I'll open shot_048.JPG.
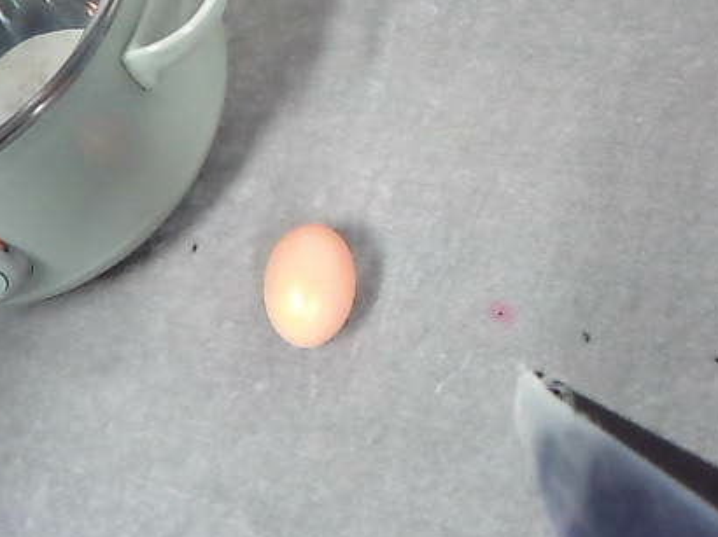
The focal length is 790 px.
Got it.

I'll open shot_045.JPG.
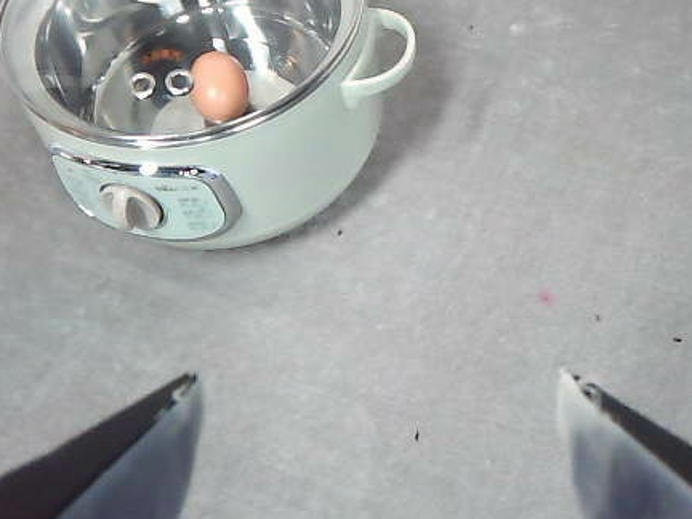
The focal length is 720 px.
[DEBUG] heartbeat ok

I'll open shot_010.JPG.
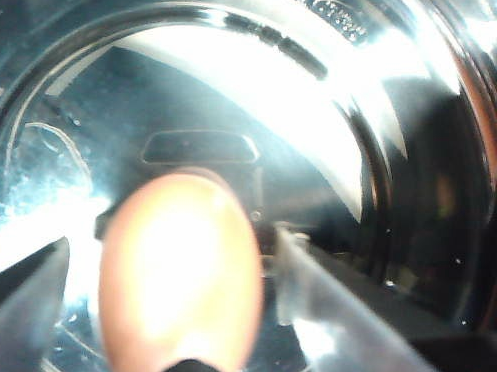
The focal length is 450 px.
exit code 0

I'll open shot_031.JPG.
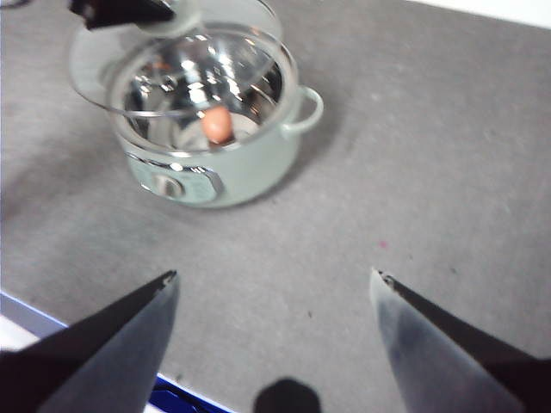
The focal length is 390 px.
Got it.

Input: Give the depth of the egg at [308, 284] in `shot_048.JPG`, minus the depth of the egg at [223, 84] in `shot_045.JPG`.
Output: -15.3 cm
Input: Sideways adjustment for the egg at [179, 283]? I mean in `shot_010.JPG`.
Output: 0.1 cm to the left
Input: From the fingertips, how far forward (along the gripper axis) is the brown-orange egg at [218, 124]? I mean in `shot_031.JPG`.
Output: ~40.2 cm
